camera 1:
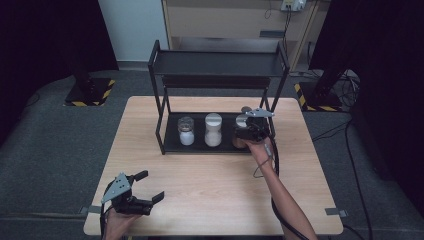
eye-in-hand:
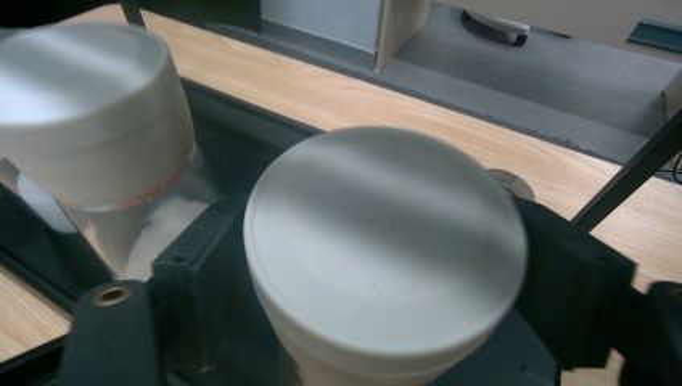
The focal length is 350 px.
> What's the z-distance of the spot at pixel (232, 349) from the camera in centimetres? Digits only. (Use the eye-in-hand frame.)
19.9
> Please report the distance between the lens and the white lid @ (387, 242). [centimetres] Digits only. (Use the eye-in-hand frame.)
7.4
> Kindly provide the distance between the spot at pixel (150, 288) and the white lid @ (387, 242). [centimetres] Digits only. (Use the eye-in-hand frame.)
4.7
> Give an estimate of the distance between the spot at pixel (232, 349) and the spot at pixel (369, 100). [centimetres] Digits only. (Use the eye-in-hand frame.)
28.9
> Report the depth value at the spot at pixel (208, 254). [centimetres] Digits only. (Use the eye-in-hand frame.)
7.0
